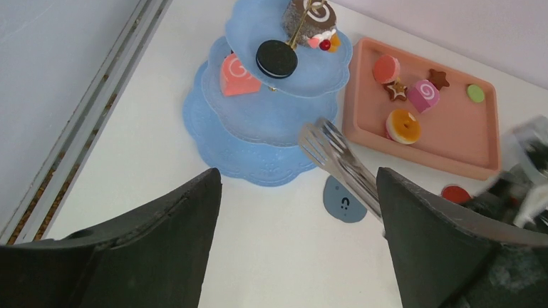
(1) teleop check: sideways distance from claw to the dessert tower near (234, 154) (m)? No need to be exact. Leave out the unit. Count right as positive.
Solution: -0.11
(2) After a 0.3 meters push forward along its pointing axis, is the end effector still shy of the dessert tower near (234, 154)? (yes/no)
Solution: No
